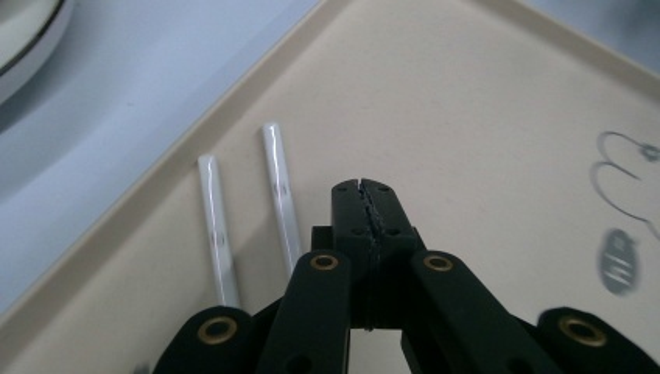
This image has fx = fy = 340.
From the lens, point (463, 77) is about 181 millimetres away.
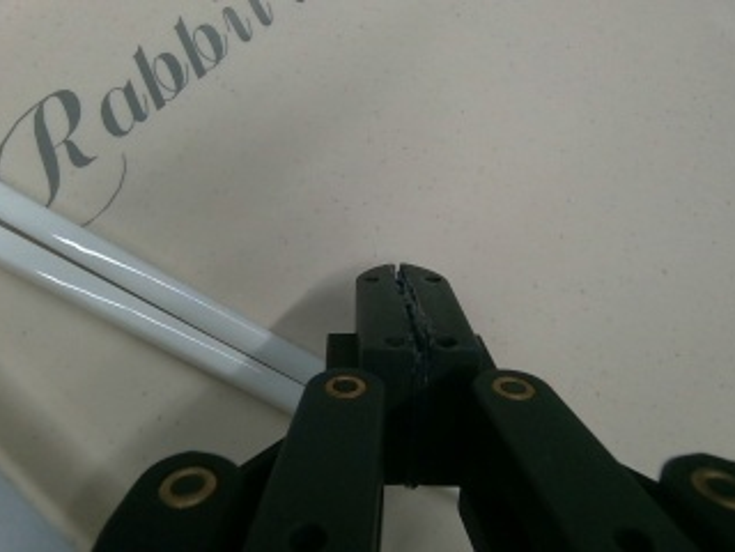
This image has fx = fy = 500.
From the lens, point (184, 403) is about 106 millimetres away.
